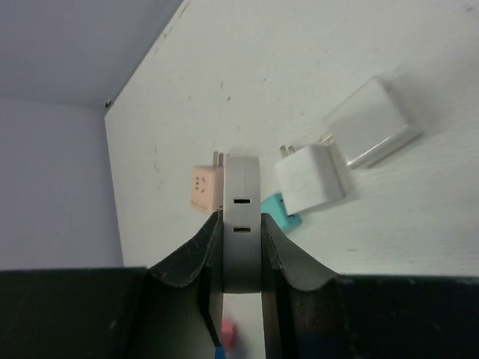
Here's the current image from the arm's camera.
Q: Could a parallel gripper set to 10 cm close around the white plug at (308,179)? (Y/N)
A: Y
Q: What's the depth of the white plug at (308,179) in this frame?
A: Its depth is about 27.4 cm.
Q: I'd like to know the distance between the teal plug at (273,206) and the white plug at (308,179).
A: About 5.9 cm, straight-line.
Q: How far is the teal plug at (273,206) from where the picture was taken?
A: I'd say 31.7 cm.
